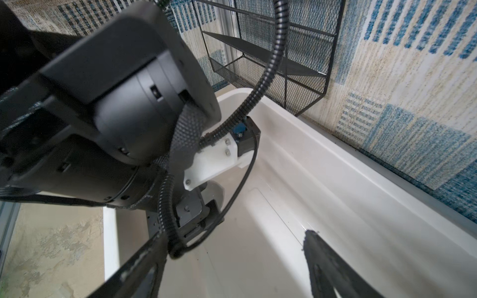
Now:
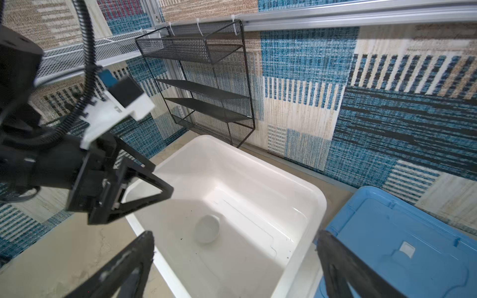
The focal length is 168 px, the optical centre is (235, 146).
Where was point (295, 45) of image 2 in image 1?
out of view
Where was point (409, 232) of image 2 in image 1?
out of view
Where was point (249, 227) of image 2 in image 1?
[286, 245]
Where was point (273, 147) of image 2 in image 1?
[346, 130]
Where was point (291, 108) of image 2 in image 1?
[418, 64]
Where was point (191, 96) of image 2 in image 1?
[238, 35]
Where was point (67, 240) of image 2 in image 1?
hidden
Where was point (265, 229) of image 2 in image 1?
hidden
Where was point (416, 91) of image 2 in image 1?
out of view
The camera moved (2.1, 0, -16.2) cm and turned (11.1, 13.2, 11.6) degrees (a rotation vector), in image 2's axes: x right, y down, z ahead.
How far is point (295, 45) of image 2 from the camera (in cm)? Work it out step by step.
In image 1: out of view, so can't triangulate
Estimated depth ≈ 39.0 cm
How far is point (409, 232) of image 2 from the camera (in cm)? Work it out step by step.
In image 1: out of view, so can't triangulate
Estimated depth ≈ 35.8 cm
